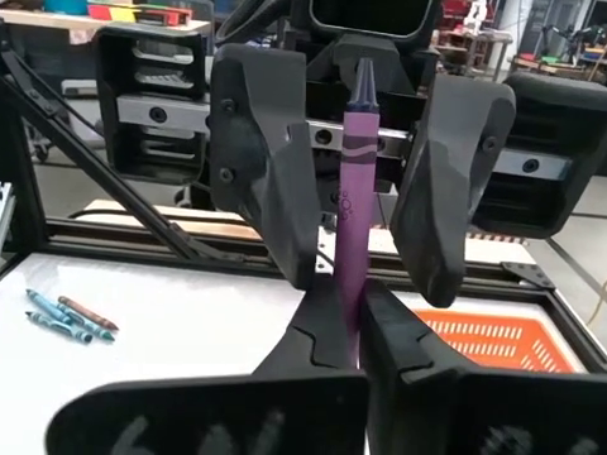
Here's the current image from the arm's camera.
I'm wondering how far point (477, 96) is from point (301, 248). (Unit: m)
Point (477, 96) lies at a distance from point (301, 248) of about 0.09 m.
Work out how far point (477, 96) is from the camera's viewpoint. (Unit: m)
In camera coordinates, point (477, 96) has a depth of 0.14 m.
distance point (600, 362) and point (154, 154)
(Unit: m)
Between point (600, 362) and point (154, 154), the distance is 0.54 m.
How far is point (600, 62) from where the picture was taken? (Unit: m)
Along the camera's viewing axis, point (600, 62) is 3.73 m out.
